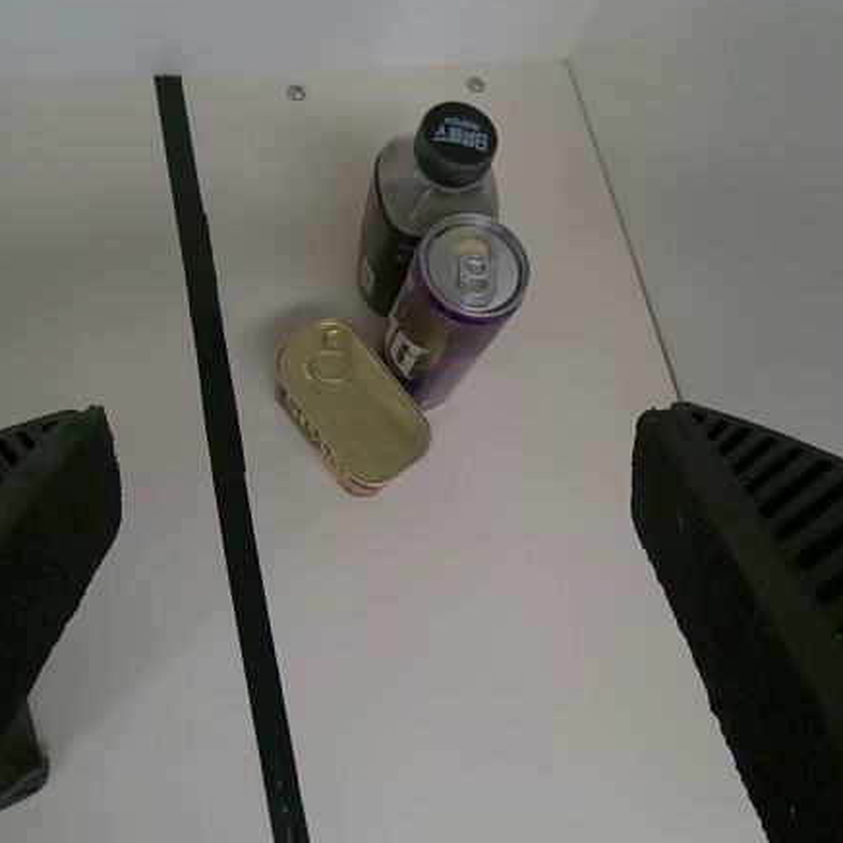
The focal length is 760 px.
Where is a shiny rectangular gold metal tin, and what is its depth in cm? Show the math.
Location: (362, 420)
Edge pixels: (294, 333), (399, 473)
Size in the image = √((399 − 294)² + (473 − 333)²) = 175 px
Actual size ≈ 10.2 cm
Depth = focal length × actual size ÷ size in the image = 760 × 10.2 ÷ 175 = 44.3 cm
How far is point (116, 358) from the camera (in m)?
0.463
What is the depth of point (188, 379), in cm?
46.8
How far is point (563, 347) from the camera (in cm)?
53.5
